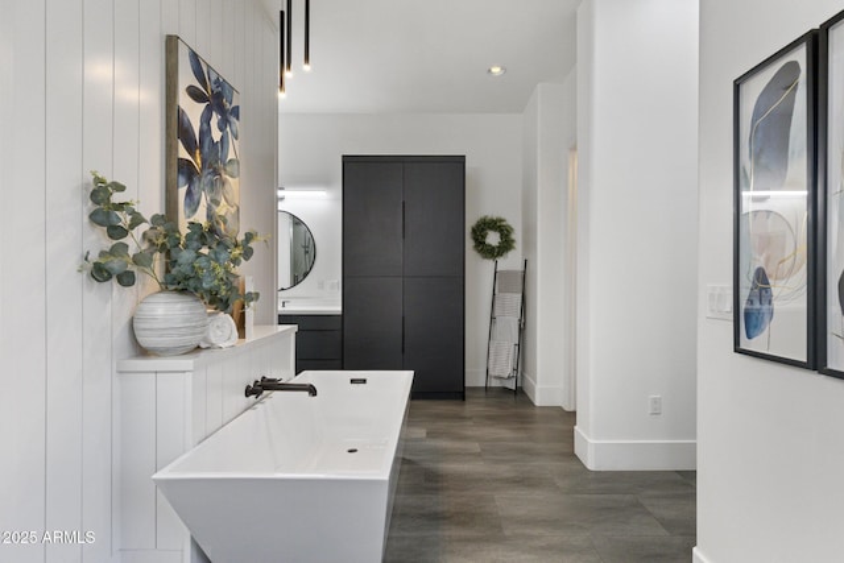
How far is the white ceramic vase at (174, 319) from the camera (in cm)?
189.2
